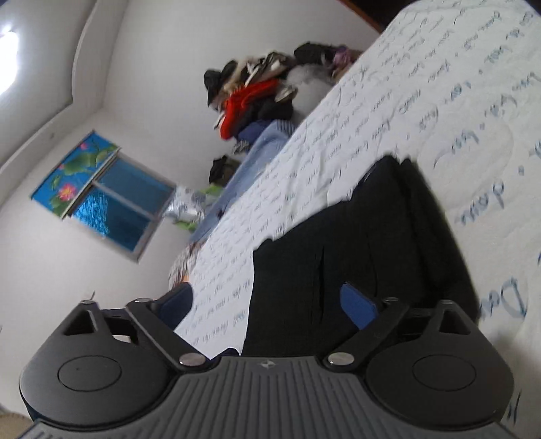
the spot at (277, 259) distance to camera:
31.6 centimetres
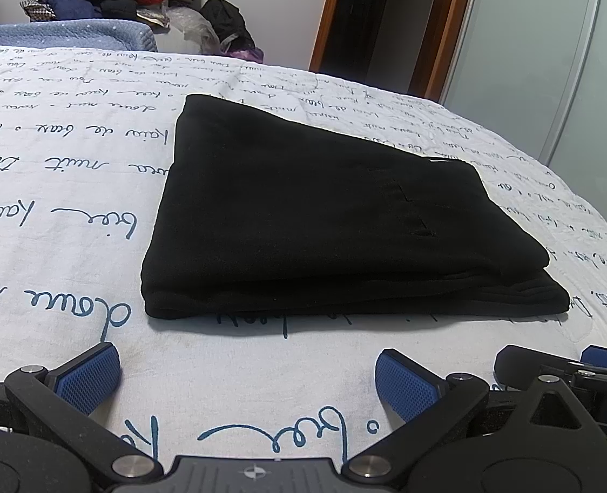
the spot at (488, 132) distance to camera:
72.9 centimetres
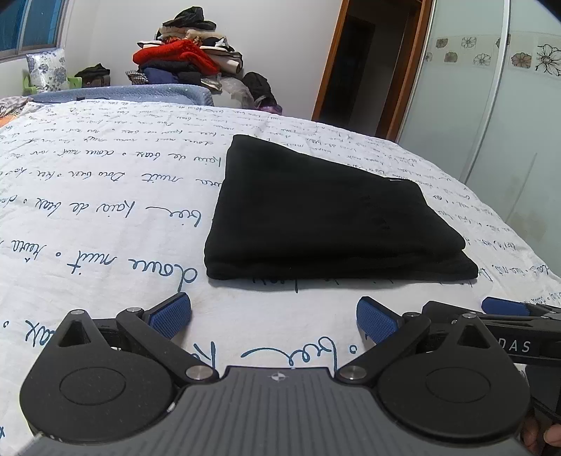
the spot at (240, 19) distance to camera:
192.8 centimetres
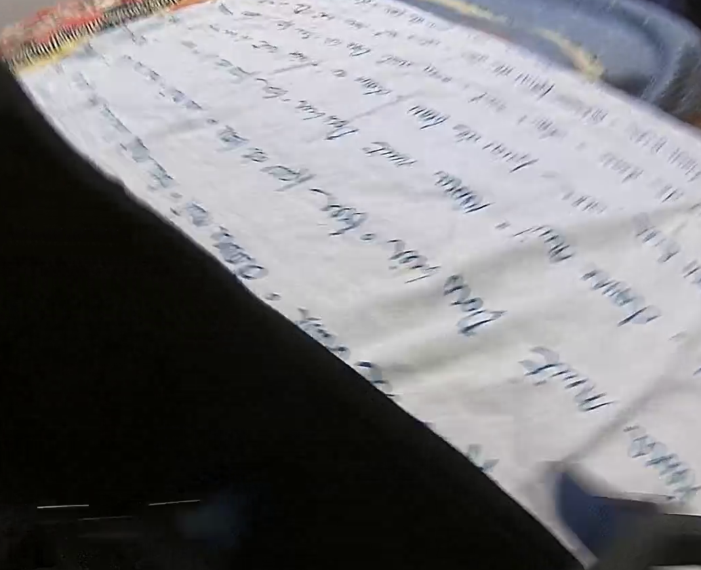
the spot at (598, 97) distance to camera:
44.2 centimetres
